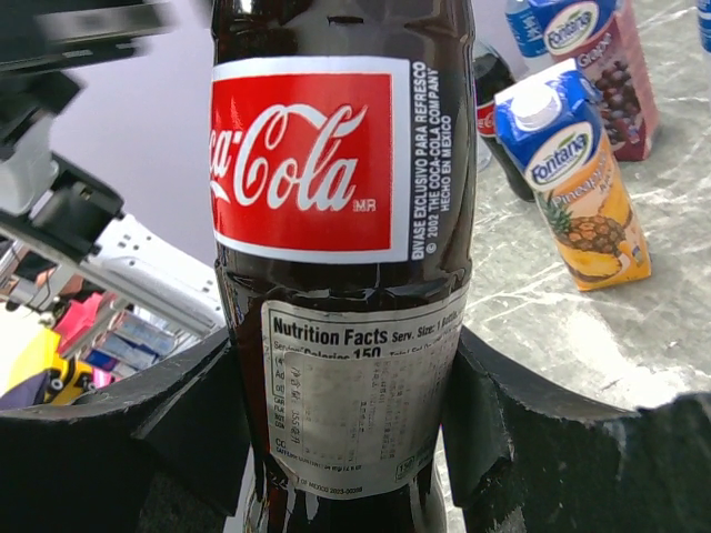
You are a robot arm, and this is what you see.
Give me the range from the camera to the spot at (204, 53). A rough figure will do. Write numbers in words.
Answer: Sixty-three centimetres
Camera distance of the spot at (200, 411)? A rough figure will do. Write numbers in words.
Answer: Nine centimetres
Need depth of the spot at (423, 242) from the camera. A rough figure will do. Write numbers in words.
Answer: Eight centimetres
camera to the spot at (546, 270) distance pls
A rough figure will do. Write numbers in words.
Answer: Fifty-one centimetres
